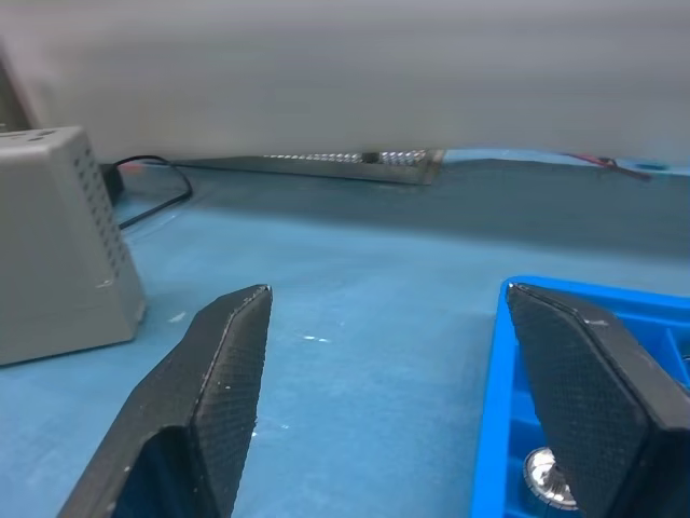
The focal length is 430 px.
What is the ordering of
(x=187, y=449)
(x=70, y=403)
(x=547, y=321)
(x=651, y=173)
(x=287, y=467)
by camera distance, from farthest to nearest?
(x=651, y=173) > (x=70, y=403) > (x=287, y=467) > (x=547, y=321) > (x=187, y=449)

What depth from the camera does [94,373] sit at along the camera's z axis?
34.1 cm

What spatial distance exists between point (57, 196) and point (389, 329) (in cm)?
27.4

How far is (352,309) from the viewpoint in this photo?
15.49 inches

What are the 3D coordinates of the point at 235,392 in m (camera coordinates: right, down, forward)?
(-0.020, 0.023, 0.076)

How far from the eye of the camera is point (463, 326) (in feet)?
1.199

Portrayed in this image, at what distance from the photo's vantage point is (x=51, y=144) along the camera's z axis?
29.7 cm

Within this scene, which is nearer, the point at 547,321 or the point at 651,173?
the point at 547,321

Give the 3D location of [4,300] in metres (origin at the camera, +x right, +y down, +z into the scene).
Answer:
(-0.271, 0.030, 0.330)

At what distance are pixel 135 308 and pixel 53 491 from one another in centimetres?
16.8

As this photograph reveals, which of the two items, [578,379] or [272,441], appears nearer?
[578,379]

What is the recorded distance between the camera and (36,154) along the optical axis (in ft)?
0.954

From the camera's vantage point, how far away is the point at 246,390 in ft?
0.270

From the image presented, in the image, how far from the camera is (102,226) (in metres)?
0.340

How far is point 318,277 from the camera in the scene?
443 mm

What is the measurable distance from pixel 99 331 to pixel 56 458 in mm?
112

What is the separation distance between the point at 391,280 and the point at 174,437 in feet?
1.244
